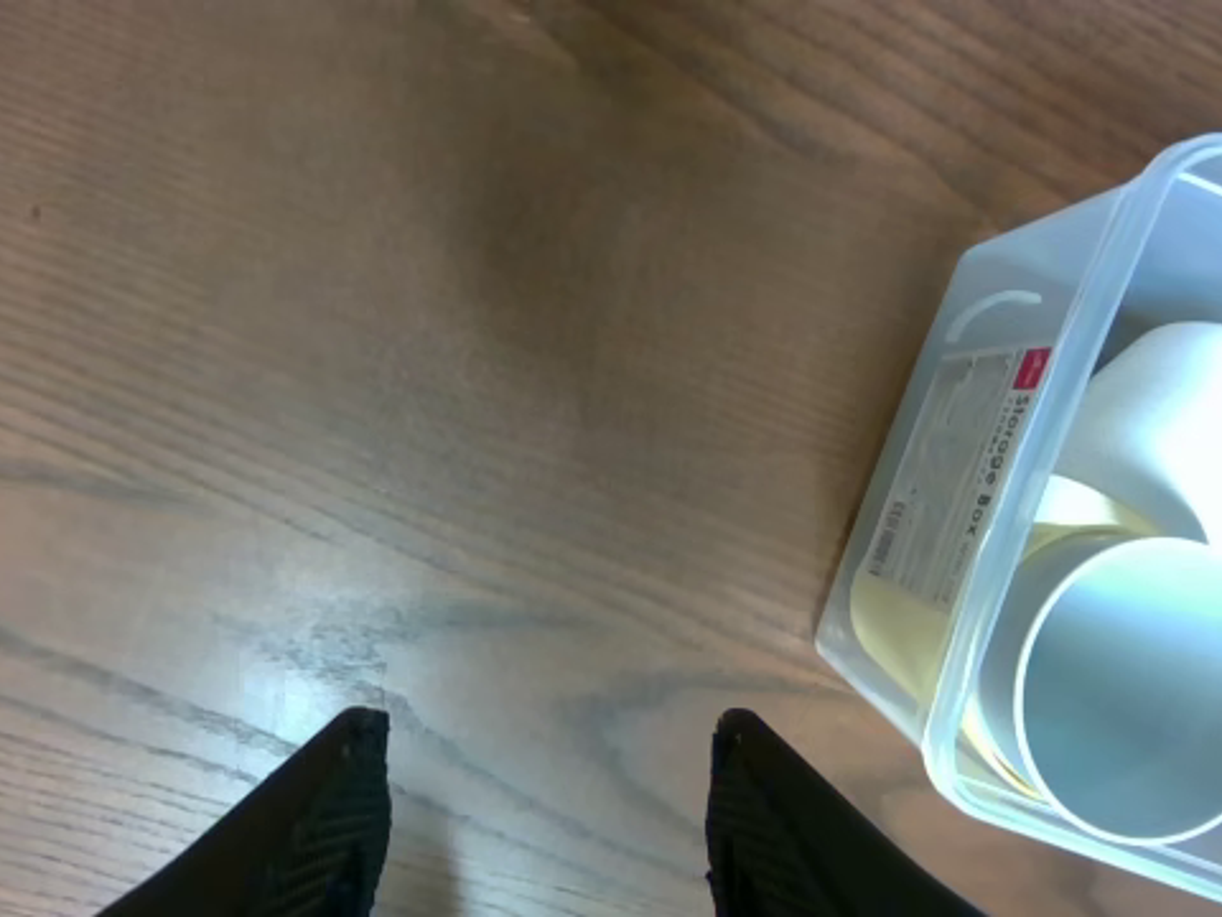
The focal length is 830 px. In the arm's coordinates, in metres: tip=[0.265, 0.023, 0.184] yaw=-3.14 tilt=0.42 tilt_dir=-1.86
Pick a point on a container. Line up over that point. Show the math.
Container: at (1205, 243)
Where the gripper would land: (460, 531)
Error right in the picture ≈ 0.207 m
Error up in the picture ≈ 0.092 m
Picture right, in the arm's axes = (cos(yaw), sin(yaw)) = (cos(-3.14), sin(-3.14)) = (-1.000, -0.002)
Picture up, in the arm's axes = (-sin(yaw), cos(yaw)) = (0.002, -1.000)
Move = error right × picture right + error up × picture up = 0.207 × (-1.000, -0.002) + 0.092 × (0.002, -1.000) = (-0.207, -0.092) m
New position = tip + move = (0.265, 0.023) + (-0.207, -0.092) = (0.058, -0.069) m
Distance to move = √((-0.207)² + (-0.092)²) = 0.227 m
Already lined up (within 0.02 m)? 0.227 ≥ 0.02, so no
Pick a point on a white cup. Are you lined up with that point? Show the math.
White cup: at (1136, 661)
Where the gripper would land: (460, 531)
Error right in the picture ≈ 0.179 m
Error up in the picture ≈ -0.024 m
Picture right, in the arm's axes = (cos(yaw), sin(yaw)) = (cos(-3.14), sin(-3.14)) = (-1.000, -0.002)
Picture up, in the arm's axes = (-sin(yaw), cos(yaw)) = (0.002, -1.000)
Move = error right × picture right + error up × picture up = 0.179 × (-1.000, -0.002) + (-0.024) × (0.002, -1.000) = (-0.179, 0.024) m
New position = tip + move = (0.265, 0.023) + (-0.179, 0.024) = (0.086, 0.047) m
Distance to move = √((-0.179)² + 0.024²) = 0.181 m
Lined up (within 0.02 m)? 0.181 ≥ 0.02, so no
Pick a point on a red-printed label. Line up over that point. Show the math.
Red-printed label: at (1034, 357)
Where the gripper would land: (460, 531)
Error right in the picture ≈ 0.150 m
Error up in the picture ≈ 0.058 m
Picture right, in the arm's axes = (cos(yaw), sin(yaw)) = (cos(-3.14), sin(-3.14)) = (-1.000, -0.002)
Picture up, in the arm's axes = (-sin(yaw), cos(yaw)) = (0.002, -1.000)
Move = error right × picture right + error up × picture up = 0.150 × (-1.000, -0.002) + 0.058 × (0.002, -1.000) = (-0.150, -0.058) m
New position = tip + move = (0.265, 0.023) + (-0.150, -0.058) = (0.115, -0.035) m
Distance to move = √((-0.150)² + (-0.058)²) = 0.161 m
Already lined up (within 0.02 m)? 0.161 ≥ 0.02, so no
